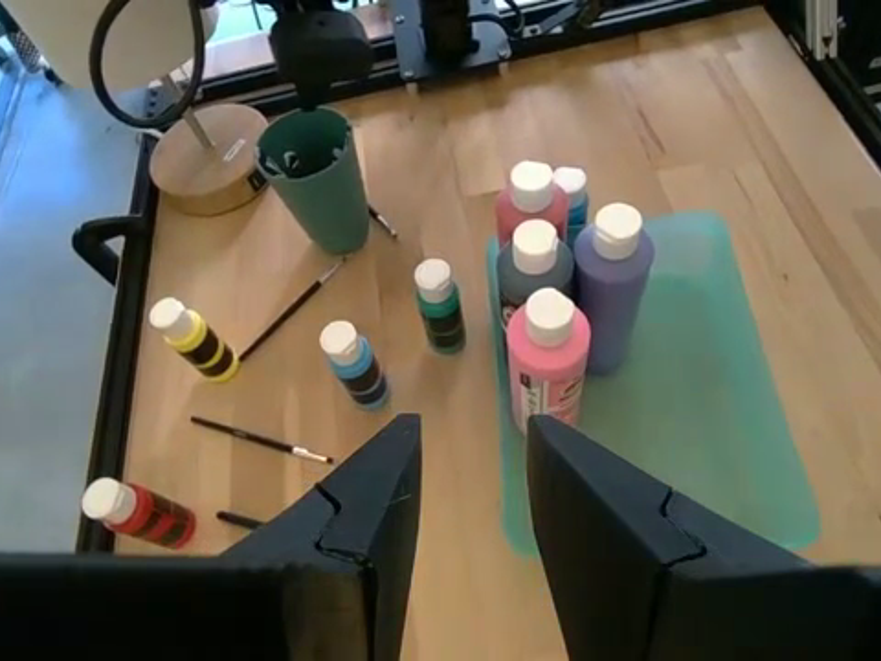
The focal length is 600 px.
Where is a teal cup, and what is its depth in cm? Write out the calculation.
Pixel: (307, 155)
Opposite edges: (297, 113), (327, 251)
Apparent size = √((327 - 297)² + (251 - 113)²) = 141 px
Physical size ≈ 12.5 cm
Depth = focal length · physical size / apparent size = 600 · 12.5 / 141 = 53.2 cm
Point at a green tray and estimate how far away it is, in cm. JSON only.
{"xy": [681, 412], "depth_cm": 45.6}
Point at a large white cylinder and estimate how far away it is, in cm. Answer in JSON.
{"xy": [147, 44], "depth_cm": 47.6}
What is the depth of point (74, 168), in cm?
206.7
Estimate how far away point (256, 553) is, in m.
0.059
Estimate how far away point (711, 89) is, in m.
0.613
